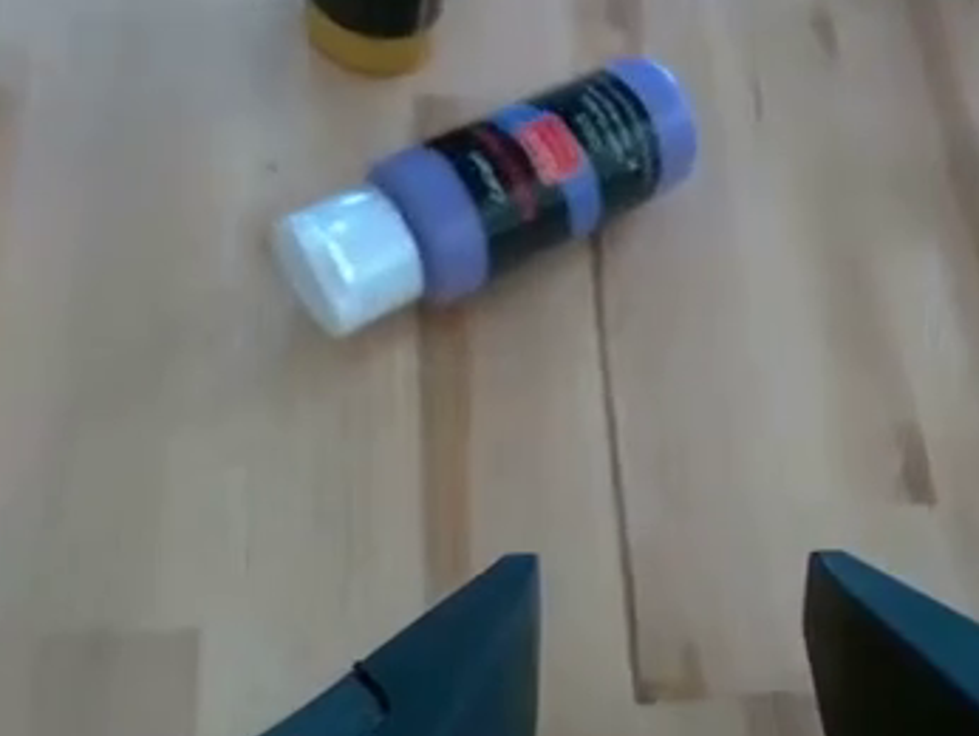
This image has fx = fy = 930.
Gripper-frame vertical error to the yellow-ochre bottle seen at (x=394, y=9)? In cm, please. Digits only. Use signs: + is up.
7.5
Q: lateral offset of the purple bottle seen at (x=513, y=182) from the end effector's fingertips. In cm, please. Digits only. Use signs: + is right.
-3.1
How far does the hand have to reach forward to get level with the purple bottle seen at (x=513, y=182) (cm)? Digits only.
10.9
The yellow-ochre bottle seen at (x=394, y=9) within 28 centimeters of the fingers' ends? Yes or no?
yes
